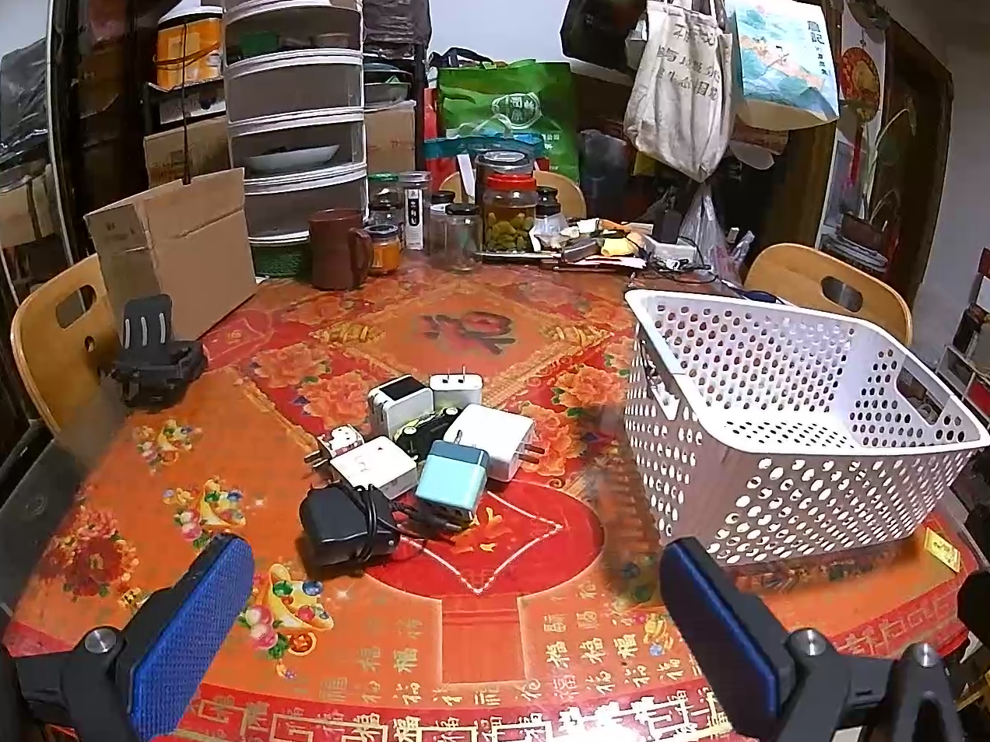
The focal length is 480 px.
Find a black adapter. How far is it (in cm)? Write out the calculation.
Location: (340, 526)
Edges: (302, 531), (393, 518)
Apparent span = √((393 − 302)² + (531 − 518)²) = 92 px
Physical span ≈ 5.8 cm
Distance from the camera = focal length × physical span ÷ apparent span = 480 × 5.8 ÷ 92 = 30.3 cm
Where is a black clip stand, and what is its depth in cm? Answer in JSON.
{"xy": [155, 360], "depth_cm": 43.7}
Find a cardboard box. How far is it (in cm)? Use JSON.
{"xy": [173, 259], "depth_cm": 49.5}
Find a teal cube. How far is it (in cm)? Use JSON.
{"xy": [452, 472], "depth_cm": 32.5}
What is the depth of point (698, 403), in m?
0.235
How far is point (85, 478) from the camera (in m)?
0.351
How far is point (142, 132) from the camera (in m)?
0.953
